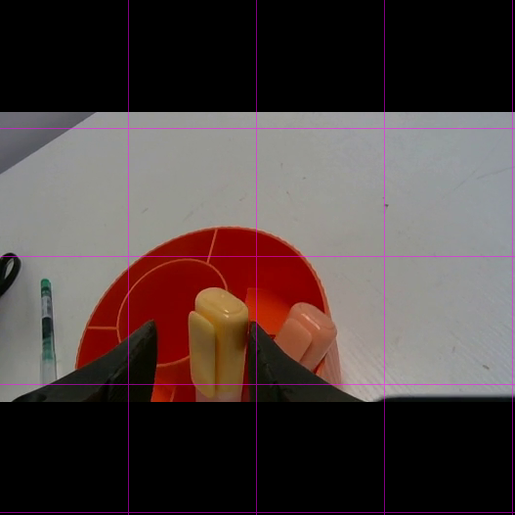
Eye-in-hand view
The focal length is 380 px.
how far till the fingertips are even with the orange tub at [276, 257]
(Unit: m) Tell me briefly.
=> About 0.081 m, forward only.
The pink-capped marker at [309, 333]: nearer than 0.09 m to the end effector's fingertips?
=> yes
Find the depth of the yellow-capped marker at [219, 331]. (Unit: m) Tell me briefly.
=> I'd estimate 0.142 m.
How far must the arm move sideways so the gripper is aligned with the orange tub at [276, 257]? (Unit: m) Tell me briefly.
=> Should be 0.042 m right.
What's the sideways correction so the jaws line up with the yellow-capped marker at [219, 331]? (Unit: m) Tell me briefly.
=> Estimate: 0.007 m right.
